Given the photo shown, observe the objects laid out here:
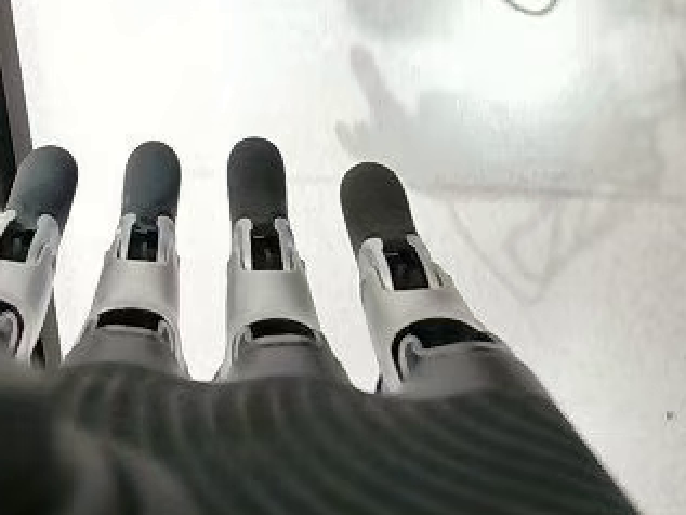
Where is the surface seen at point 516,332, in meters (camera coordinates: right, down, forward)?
(0.153, 0.066, 0.689)

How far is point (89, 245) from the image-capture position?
2.457ft

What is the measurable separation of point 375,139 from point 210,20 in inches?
7.85

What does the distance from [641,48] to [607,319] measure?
0.770 feet

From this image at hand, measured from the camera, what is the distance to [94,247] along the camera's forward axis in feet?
2.450

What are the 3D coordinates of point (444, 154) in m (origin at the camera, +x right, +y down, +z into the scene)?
(0.089, -0.095, 0.633)

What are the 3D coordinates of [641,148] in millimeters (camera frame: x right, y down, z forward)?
(231, -92, 602)

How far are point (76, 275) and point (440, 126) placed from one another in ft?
1.507

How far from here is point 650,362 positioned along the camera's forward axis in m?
0.674

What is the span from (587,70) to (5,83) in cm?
55.1

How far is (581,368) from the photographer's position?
0.690 metres

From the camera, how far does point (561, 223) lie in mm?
639

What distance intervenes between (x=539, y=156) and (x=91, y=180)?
0.458 m

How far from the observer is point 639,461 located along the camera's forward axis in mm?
714

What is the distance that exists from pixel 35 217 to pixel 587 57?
1.828 ft

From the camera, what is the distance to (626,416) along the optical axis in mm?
699

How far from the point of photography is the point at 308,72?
0.624m

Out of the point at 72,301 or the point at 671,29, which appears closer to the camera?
the point at 671,29

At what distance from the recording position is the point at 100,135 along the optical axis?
0.685 m
